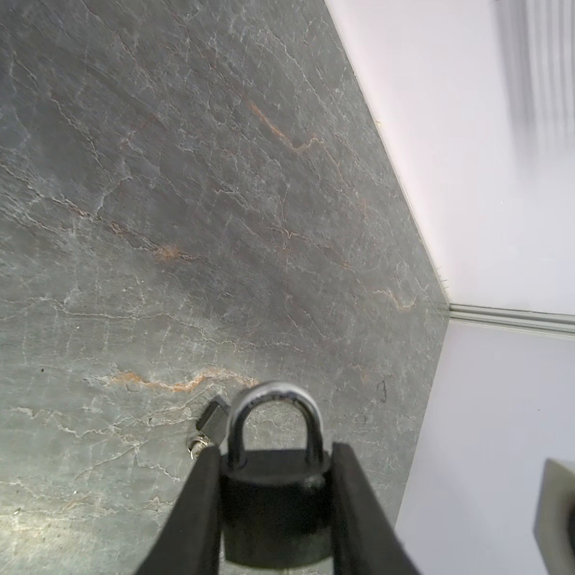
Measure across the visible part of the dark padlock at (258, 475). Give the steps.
Actual size ≈ 2.7 cm
Edge pixels: (222, 475), (327, 475)
Size in pixels = 327 - 222 = 105 px
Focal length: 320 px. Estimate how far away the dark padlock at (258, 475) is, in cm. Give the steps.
Depth = focal length · actual size / size in pixels = 320 · 2.7 / 105 = 8.2 cm
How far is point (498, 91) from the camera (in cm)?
43.6
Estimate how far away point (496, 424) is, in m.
0.678
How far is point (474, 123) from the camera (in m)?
0.479
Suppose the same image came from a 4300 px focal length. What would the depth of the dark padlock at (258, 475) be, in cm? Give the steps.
Depth = focal length · actual size / size in pixels = 4300 · 2.7 / 105 = 110.6 cm
